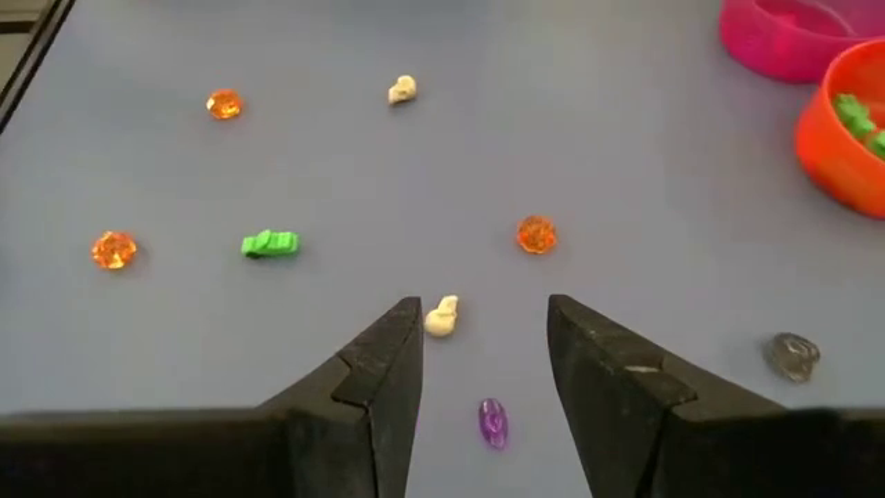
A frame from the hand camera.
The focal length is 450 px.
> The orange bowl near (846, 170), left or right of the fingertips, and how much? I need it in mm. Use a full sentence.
Compared with the fingertips, the orange bowl near (846, 170) sits off to the side by 226mm right.
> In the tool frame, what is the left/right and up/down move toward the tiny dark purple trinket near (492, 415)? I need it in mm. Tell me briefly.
Move the gripper 16mm right and 104mm down.
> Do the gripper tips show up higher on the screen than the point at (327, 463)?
Yes.
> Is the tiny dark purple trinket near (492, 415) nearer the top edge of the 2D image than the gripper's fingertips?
No.
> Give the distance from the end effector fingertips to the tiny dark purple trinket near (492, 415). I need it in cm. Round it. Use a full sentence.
Measured from the fingertips, the tiny dark purple trinket near (492, 415) is 14cm away.
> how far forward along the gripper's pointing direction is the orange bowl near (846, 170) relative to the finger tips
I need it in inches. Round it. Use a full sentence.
Only counting the approach direction, the orange bowl near (846, 170) is forward of the fingertip plane by 6in.
